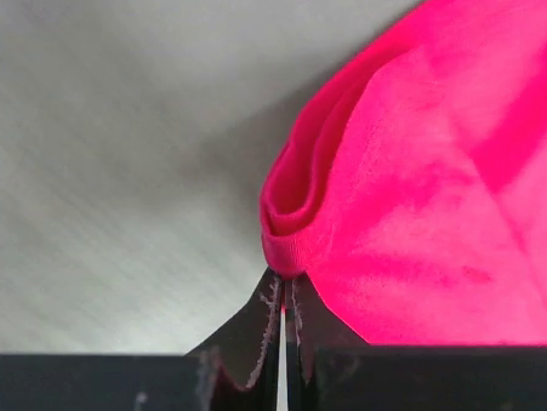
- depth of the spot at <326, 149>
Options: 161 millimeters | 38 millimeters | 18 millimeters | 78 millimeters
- 161 millimeters
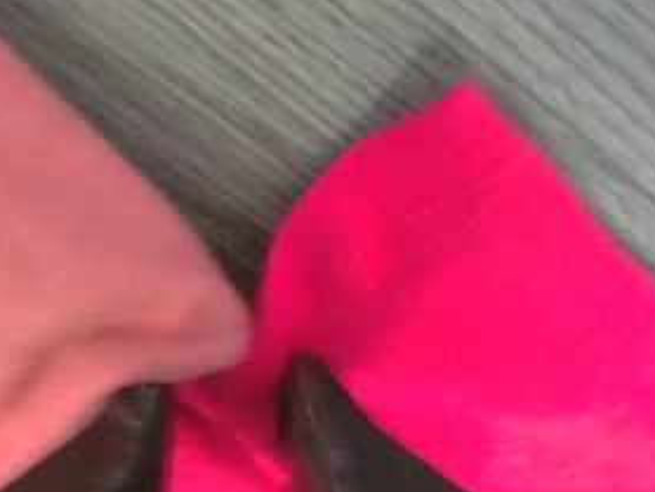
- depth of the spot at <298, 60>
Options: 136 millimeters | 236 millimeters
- 136 millimeters
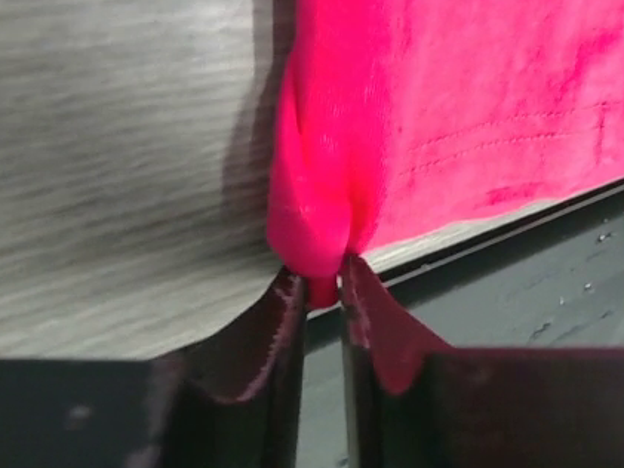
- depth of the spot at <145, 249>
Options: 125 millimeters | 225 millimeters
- 125 millimeters
